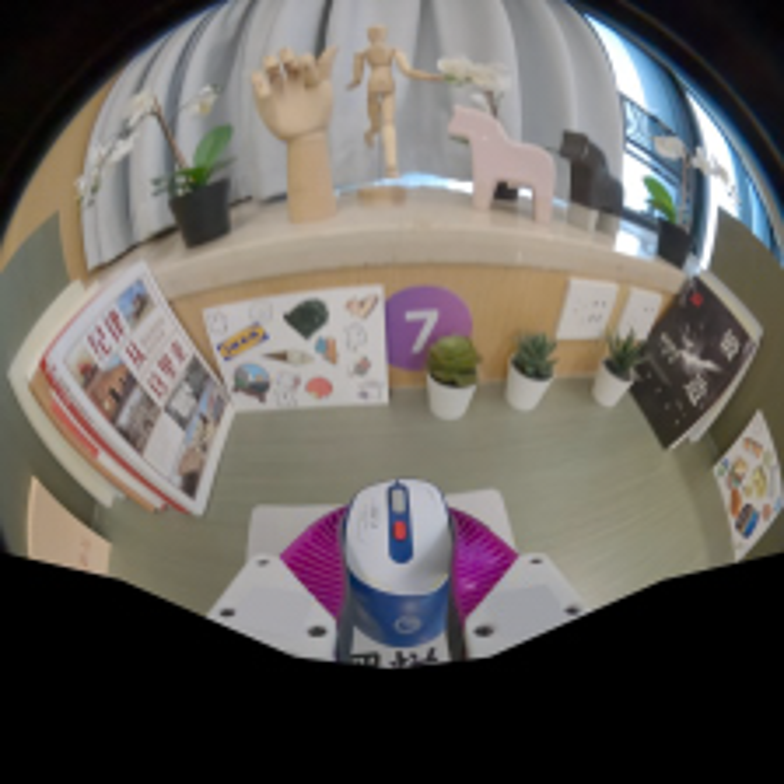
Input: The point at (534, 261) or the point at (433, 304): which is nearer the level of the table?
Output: The point at (433, 304)
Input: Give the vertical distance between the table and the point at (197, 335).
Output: 11.5 cm
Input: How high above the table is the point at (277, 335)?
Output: 10.3 cm
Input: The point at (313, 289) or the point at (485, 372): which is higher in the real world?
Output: The point at (313, 289)
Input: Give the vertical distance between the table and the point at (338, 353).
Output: 7.3 cm
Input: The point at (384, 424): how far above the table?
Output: 0.0 cm
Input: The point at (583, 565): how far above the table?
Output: 0.0 cm
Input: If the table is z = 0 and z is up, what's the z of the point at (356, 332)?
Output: 9.8 cm
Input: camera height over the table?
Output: 28.5 cm
